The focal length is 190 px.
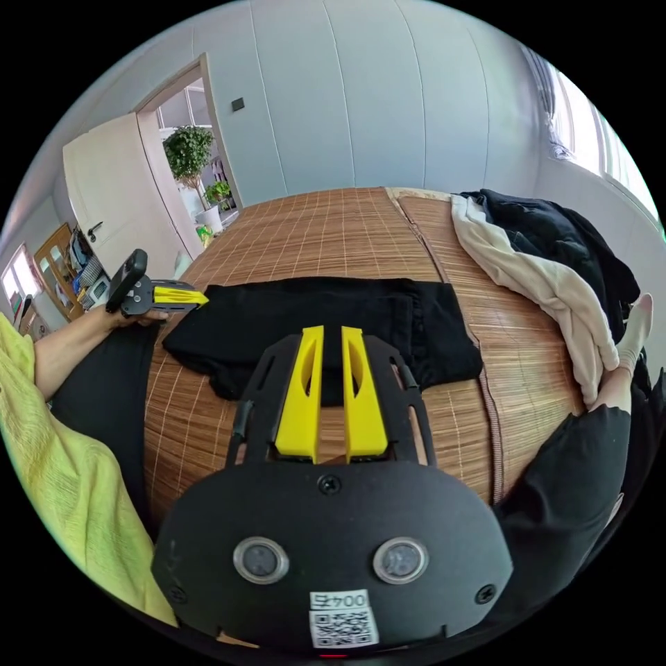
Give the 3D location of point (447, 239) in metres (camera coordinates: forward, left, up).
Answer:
(0.460, -0.319, 0.286)

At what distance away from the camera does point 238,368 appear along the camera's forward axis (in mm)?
276

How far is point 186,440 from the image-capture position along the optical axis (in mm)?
221

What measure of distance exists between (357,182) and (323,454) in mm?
1700

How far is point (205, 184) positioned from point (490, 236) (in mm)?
3688

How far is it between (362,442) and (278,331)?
26.5 cm

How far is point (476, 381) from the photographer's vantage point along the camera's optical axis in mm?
225

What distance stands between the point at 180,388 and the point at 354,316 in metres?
0.333

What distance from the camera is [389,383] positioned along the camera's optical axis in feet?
0.266

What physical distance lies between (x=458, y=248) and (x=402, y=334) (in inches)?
14.98

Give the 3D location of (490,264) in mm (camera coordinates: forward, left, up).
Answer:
(333, -348, 167)

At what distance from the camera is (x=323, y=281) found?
36.1cm

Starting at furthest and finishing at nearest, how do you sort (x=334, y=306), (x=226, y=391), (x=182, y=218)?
1. (x=182, y=218)
2. (x=334, y=306)
3. (x=226, y=391)

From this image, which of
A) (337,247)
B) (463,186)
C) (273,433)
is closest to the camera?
(273,433)

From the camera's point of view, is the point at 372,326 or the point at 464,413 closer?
the point at 464,413

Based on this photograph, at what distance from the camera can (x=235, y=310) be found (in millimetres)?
348

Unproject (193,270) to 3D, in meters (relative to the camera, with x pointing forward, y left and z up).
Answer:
(0.531, 0.483, 0.232)

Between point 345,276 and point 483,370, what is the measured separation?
306 millimetres

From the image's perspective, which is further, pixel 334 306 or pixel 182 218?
pixel 182 218

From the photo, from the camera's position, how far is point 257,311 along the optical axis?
0.339 metres

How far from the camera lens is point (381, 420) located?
6.8 centimetres

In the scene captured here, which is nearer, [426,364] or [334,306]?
[426,364]

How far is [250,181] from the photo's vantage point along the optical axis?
1196mm
